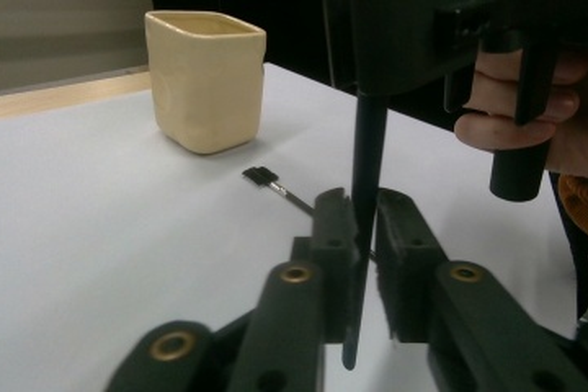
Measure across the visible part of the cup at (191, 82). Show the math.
Actual size ~ 9.6 cm
Opposite edges: (152, 82), (262, 82)
Size in the image = 262 - 152 = 110 px
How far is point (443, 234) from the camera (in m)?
0.308
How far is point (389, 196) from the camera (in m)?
0.093
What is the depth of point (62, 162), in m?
0.292
